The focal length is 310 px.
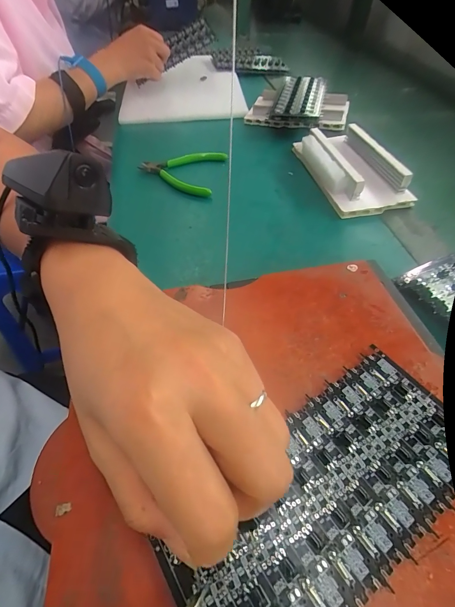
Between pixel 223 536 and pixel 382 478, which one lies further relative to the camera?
pixel 382 478

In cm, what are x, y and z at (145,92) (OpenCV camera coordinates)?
(-15.0, -38.7, 56.8)

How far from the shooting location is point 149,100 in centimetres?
57.3

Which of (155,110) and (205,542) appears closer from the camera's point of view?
(205,542)

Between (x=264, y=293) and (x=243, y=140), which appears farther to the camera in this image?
(x=243, y=140)

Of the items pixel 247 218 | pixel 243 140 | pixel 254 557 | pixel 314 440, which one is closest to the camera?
pixel 254 557

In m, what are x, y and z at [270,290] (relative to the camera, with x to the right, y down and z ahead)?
(0.033, -0.010, 0.239)

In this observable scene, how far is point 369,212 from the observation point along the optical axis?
0.351 metres

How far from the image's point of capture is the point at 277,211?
0.373m

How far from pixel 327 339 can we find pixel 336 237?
168 mm

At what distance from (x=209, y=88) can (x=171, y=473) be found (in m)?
0.642

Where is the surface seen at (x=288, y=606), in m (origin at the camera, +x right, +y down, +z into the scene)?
(0.025, 0.123, 0.126)

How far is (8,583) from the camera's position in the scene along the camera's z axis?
8.47 inches

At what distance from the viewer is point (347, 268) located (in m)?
0.254

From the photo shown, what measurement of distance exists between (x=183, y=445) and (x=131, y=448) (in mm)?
16

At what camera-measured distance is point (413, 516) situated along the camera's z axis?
0.144 metres

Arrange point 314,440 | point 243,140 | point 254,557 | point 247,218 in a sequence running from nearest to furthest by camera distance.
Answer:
point 254,557
point 314,440
point 247,218
point 243,140

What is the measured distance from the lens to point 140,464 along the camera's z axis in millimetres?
99

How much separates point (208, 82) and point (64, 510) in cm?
68.2

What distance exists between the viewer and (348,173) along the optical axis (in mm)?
350

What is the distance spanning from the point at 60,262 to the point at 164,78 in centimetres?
55.7

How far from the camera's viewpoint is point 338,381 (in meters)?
0.187

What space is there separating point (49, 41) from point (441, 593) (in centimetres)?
73.9
